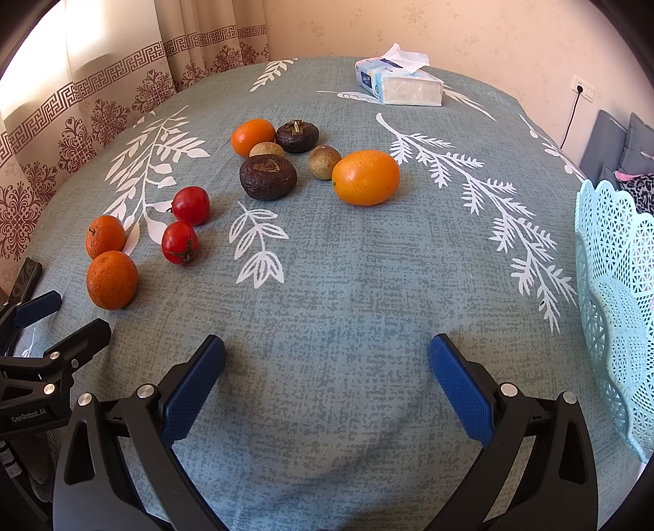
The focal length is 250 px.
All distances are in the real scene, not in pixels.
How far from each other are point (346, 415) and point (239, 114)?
0.35 meters

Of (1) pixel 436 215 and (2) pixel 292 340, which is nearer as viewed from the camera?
(2) pixel 292 340

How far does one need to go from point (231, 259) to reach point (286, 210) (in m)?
0.05

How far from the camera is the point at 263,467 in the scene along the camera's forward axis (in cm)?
7.6

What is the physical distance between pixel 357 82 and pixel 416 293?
38.7cm

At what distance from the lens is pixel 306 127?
19.9 cm

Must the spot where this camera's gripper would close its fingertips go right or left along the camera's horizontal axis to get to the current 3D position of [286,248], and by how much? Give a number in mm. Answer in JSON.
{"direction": "left", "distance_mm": 23}

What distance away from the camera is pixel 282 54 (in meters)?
0.80

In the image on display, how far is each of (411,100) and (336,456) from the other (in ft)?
1.20

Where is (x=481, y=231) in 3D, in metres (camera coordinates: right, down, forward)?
(0.107, -0.025, 0.145)

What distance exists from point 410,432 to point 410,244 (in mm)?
102

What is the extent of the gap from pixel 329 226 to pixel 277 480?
13.8 centimetres

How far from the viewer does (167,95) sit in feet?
1.41

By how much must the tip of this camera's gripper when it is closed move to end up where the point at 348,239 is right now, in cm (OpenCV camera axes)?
(1.3, -5.3, 1.8)

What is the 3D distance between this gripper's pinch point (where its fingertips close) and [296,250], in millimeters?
52

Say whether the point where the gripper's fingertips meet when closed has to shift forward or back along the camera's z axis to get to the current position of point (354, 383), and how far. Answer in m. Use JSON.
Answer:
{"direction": "back", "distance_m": 0.030}

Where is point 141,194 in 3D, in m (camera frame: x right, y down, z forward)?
(-0.185, -0.075, 0.198)

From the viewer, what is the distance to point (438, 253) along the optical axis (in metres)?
0.14

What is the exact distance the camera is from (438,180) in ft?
0.58

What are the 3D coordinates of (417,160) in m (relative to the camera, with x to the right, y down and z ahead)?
(0.080, -0.092, 0.191)

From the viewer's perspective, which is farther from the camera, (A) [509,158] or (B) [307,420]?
(A) [509,158]

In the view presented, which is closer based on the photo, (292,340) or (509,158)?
(292,340)

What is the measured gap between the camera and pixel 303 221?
0.16m

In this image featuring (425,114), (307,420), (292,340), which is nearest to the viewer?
(307,420)

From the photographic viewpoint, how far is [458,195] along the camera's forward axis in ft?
0.54

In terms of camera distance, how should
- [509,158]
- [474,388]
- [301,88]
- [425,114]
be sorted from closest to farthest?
[474,388] → [509,158] → [425,114] → [301,88]

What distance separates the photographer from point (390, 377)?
0.10 m
